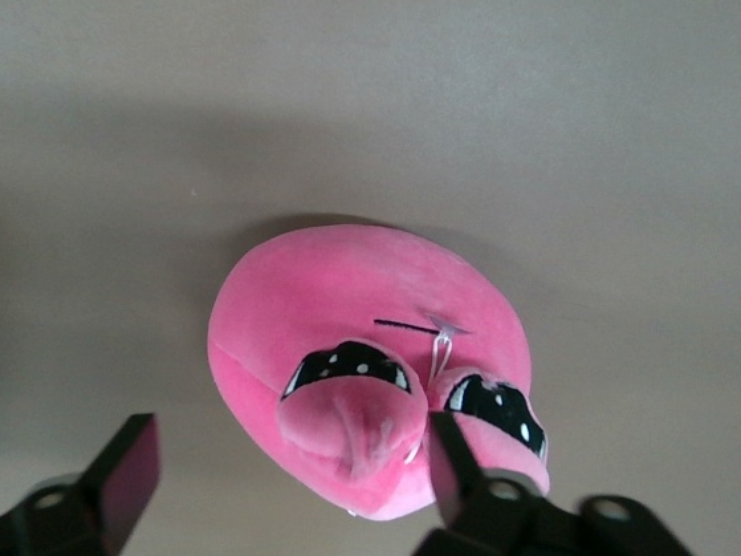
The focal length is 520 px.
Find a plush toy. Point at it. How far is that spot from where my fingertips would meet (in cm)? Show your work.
Where the fingertips would meet: pixel (292, 426), depth ≈ 16.4 cm
Plush toy: pixel (351, 331), depth ≈ 23.3 cm
Ahead = object depth - fingertip depth = 23.3 - 16.4 = 6.9 cm
Right of the fingertips ≈ 2.2 cm
Down from the fingertips ≈ -1.8 cm
Total distance = √(ahead² + right² + down²) = √(6.9² + 2.2² + (-1.8)²) = 7.5 cm
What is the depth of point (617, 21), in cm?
30.9
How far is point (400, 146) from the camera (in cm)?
33.4
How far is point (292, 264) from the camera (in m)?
0.267
